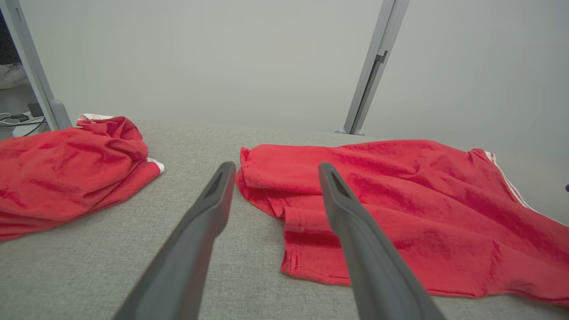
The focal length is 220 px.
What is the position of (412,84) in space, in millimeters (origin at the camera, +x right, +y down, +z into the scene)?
(406, -220, 678)

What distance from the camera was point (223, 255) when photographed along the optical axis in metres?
0.197

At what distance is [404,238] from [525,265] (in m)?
0.123

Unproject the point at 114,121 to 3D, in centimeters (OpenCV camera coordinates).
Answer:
(-22.4, -4.4, 28.5)

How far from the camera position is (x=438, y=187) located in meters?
0.283

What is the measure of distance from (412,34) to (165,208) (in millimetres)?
728

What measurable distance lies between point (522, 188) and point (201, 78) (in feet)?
2.545

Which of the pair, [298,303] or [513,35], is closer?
[298,303]

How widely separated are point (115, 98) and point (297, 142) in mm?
659

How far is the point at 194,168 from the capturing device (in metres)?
0.290

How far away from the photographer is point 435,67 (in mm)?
649

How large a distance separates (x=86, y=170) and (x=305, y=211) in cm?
21.9

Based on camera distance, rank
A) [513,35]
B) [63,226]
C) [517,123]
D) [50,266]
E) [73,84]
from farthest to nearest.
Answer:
[517,123] > [73,84] > [513,35] > [63,226] > [50,266]

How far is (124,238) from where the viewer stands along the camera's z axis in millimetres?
200

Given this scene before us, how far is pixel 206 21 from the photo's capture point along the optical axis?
0.575m

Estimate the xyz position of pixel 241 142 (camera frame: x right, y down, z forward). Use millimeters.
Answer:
(-70, -21, 367)

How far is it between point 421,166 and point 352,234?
286 millimetres

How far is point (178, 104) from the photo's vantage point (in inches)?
27.79

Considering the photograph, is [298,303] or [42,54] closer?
[298,303]

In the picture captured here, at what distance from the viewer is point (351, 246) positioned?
0.069 metres

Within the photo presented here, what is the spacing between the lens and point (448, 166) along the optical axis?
0.307 metres

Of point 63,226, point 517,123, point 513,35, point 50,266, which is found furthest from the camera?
point 517,123
